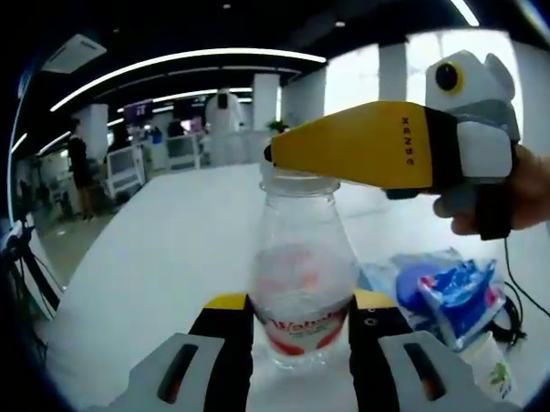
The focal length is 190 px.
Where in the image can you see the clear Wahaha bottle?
(300, 270)

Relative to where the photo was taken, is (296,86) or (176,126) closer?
(176,126)

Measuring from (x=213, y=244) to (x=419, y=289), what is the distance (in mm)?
308

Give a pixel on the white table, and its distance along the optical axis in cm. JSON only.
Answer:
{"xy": [166, 259], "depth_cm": 27.2}

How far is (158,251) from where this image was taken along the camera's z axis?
29.0 centimetres

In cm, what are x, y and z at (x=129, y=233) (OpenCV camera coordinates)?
(-32.6, 5.8, 33.7)

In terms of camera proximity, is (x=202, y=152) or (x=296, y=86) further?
(x=296, y=86)

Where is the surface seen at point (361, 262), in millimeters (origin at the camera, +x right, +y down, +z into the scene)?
(127, 85, 259)

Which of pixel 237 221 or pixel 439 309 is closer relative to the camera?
pixel 439 309

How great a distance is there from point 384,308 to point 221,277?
21.7 centimetres

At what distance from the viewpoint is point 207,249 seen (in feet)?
0.99

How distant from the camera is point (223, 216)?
0.41m

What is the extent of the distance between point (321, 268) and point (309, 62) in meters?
5.45

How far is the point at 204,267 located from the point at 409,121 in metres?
0.28

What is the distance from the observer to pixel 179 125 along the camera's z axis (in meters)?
2.21

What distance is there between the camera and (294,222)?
0.251 ft

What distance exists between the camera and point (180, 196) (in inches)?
20.85

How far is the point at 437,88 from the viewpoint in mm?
80

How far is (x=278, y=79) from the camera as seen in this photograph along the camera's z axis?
4.77 m
